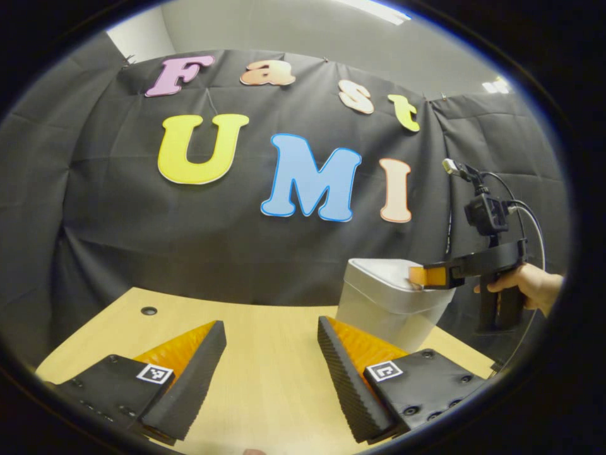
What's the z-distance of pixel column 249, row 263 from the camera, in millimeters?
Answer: Roughly 735 millimeters.
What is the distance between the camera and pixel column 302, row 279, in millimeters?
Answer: Maybe 806 millimeters.
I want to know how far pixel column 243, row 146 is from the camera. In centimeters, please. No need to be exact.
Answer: I'd estimate 70 centimeters.
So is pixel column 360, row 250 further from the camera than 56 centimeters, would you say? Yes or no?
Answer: Yes
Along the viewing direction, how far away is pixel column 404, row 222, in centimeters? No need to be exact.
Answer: The camera is 97 centimeters from pixel column 404, row 222.
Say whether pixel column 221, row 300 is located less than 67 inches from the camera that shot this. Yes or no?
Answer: Yes
